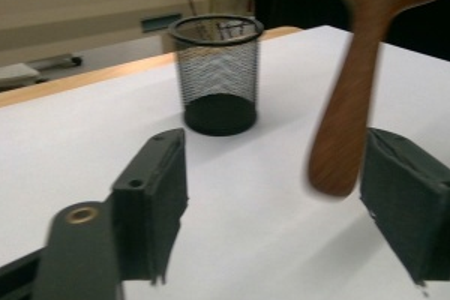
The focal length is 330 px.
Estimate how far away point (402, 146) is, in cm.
8.8
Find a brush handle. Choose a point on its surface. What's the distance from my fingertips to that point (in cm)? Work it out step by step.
Where the fingertips would meet: pixel (268, 155), depth ~ 11.4 cm
Brush handle: pixel (339, 137), depth ~ 17.2 cm
Ahead = object depth - fingertip depth = 17.2 - 11.4 = 5.8 cm
Right of the fingertips ~ 4.3 cm
Down from the fingertips ~ -0.6 cm
Straight-line distance = sqrt(ahead**2 + right**2 + down**2) = sqrt(5.8**2 + 4.3**2 + (-0.6)**2) = 7.2 cm
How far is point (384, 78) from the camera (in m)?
0.45
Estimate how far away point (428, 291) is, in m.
0.19
